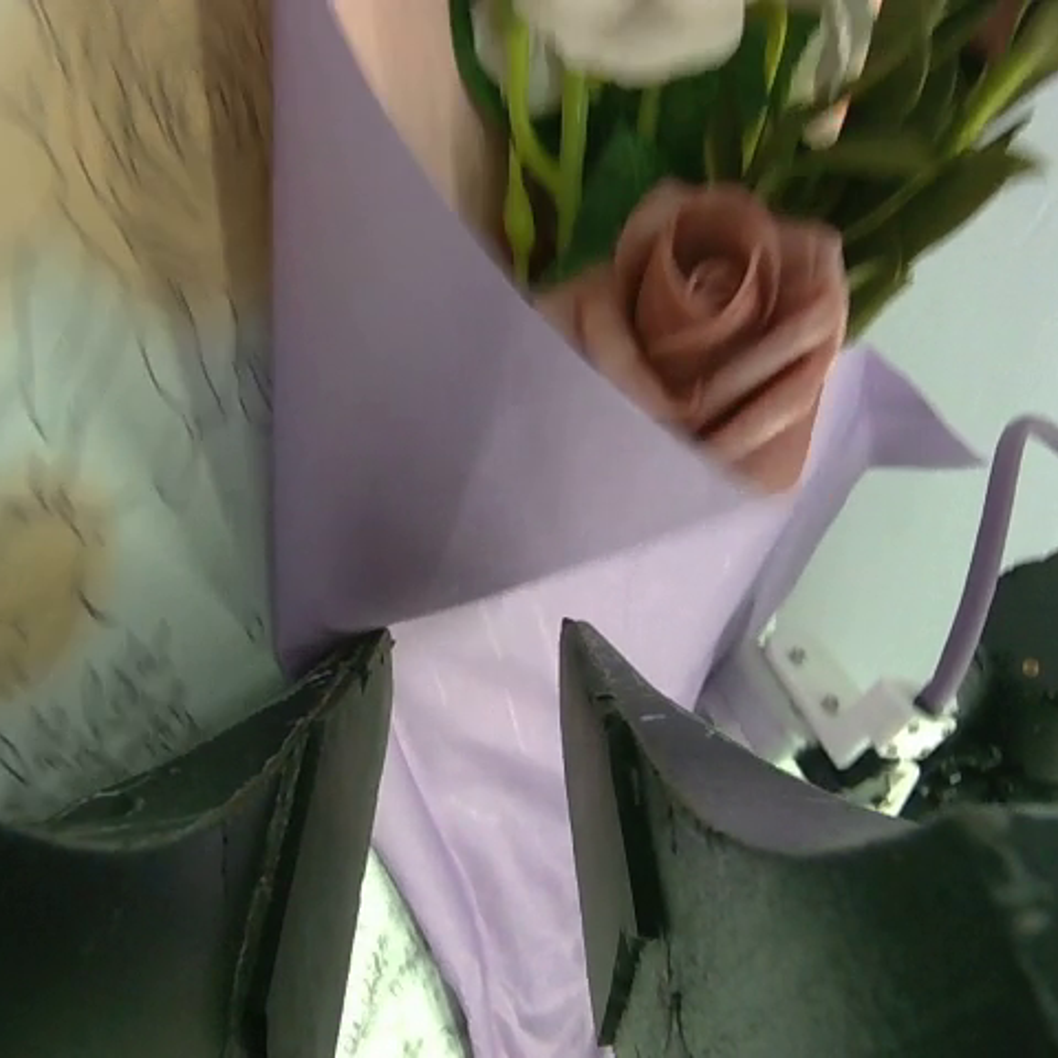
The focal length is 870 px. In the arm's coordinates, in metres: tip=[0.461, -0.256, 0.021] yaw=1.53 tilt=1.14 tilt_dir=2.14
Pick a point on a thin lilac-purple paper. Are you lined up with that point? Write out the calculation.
Thin lilac-purple paper: at (470, 825)
Spot straight below the gripper: (397, 630)
Gap right in the picture ≈ 0.029 m
Gap up in the picture ≈ -0.062 m
Picture right, in the arm's axes = (cos(yaw), sin(yaw)) = (cos(1.53), sin(1.53)) = (0.041, 0.999)
Picture up, in the arm's axes = (-sin(yaw), cos(yaw)) = (-0.999, 0.041)
Move = gap right × picture right + gap up × picture up = 0.029 × (0.041, 0.999) + (-0.062) × (-0.999, 0.041) = (0.063, 0.026) m
New position = tip + move = (0.461, -0.256) + (0.063, 0.026) = (0.524, -0.230) m
Length of the move = √(0.063² + 0.026²) = 0.068 m
Lined up (within 0.02 m)? 0.068 ≥ 0.02, so no
